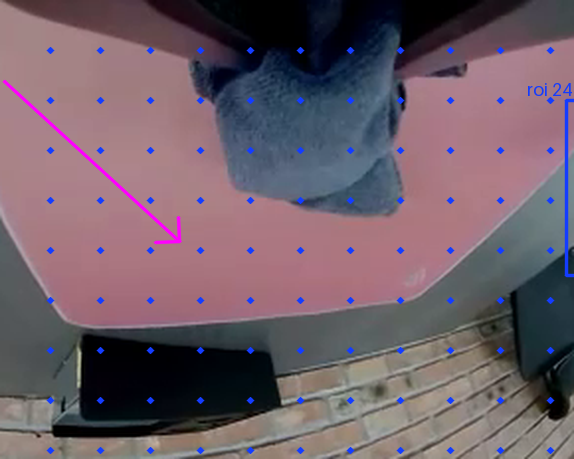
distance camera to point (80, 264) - 17.8 centimeters.
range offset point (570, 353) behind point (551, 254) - 24.2 centimeters.
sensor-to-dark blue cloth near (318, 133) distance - 8.8 centimeters.
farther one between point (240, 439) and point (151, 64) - Point (240, 439).
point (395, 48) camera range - 7.4 centimeters.
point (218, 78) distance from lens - 10.0 centimeters.
